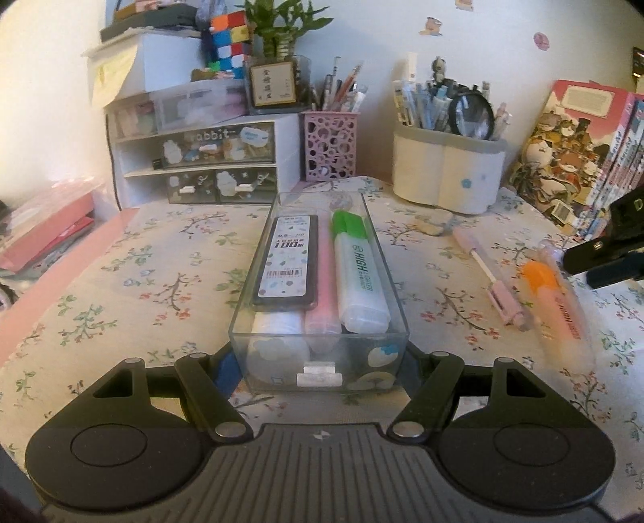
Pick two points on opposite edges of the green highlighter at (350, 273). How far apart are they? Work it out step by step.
Physical span ≈ 2.1 cm
Opposite edges: (336, 275), (377, 270)
Span in pixels = √((377 − 336)² + (275 − 270)²) = 41 px
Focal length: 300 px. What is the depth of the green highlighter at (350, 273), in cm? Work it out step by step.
Depth = focal length × physical span ÷ span in pixels = 300 × 2.1 ÷ 41 = 15.4 cm
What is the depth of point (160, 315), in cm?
17.7
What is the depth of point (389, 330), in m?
0.118
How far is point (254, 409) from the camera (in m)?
0.127
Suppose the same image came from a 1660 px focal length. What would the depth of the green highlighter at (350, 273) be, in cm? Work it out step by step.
Depth = focal length × physical span ÷ span in pixels = 1660 × 2.1 ÷ 41 = 85.0 cm
